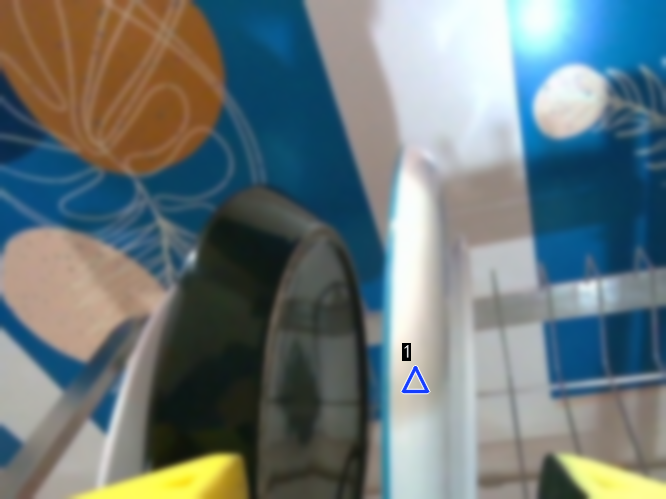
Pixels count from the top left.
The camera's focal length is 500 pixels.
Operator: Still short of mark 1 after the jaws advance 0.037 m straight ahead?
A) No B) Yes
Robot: A) No
